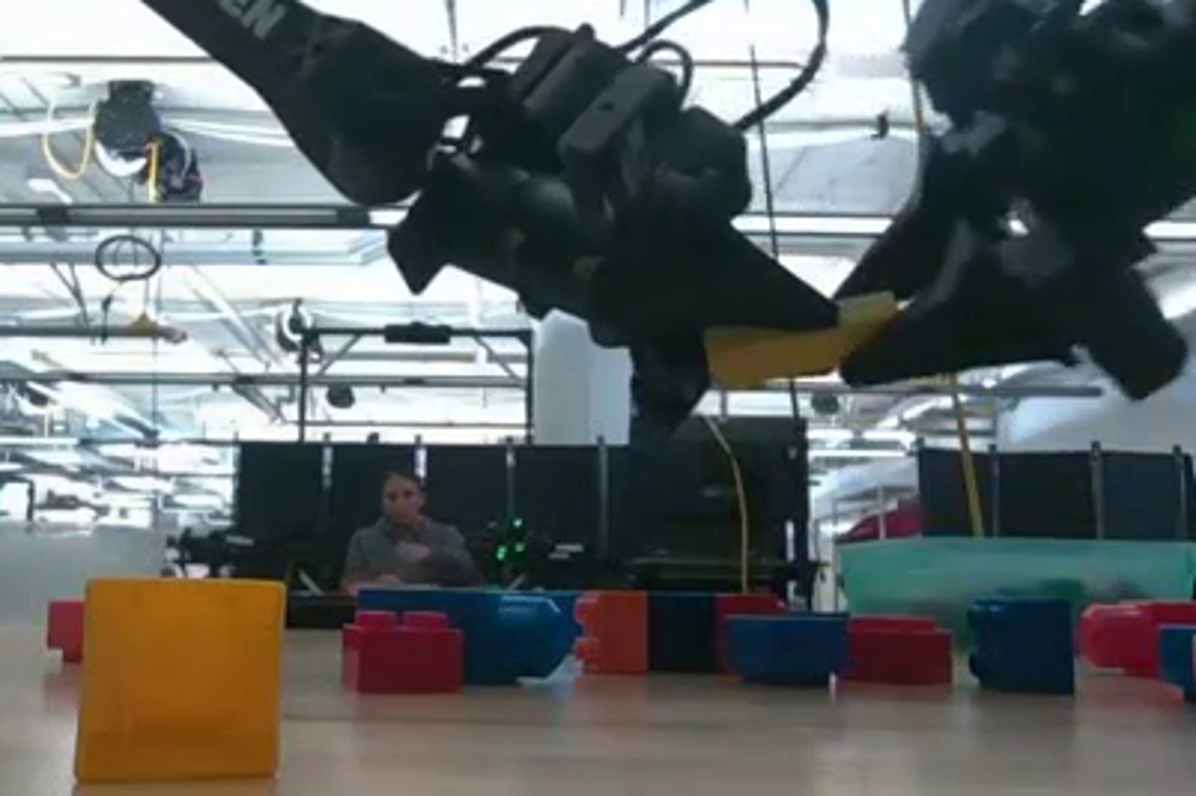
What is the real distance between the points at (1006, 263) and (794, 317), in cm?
9.0
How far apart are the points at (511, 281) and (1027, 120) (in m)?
0.217
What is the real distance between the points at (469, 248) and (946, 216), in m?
0.203
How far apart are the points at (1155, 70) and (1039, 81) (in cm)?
4.1
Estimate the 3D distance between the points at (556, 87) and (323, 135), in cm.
11.4
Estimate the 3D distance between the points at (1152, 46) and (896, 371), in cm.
12.4
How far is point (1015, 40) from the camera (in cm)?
27.5
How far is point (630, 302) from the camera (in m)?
0.421
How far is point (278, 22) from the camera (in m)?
0.452
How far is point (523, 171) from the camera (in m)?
0.454
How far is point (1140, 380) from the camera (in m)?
0.280
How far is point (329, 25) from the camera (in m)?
0.449
